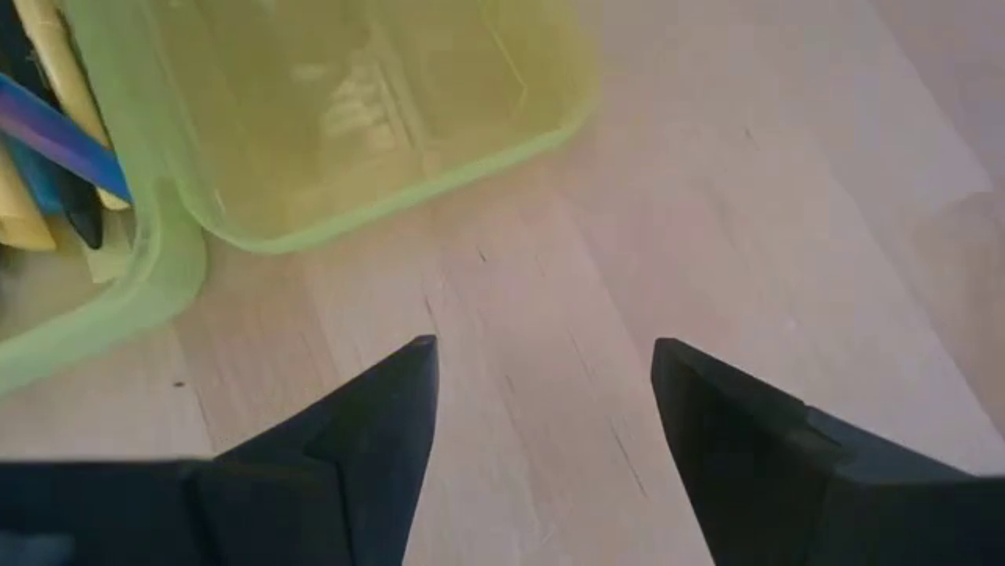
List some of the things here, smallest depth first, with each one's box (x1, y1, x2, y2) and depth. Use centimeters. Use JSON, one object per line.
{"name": "blue marker", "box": [0, 74, 132, 203], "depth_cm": 16.1}
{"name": "blue marker", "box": [0, 134, 63, 215], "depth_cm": 17.8}
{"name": "black pen", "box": [0, 0, 104, 250], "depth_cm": 17.9}
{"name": "yellow pencil", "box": [14, 0, 129, 211], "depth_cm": 18.6}
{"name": "yellow-green plastic container", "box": [0, 0, 595, 391], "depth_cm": 18.9}

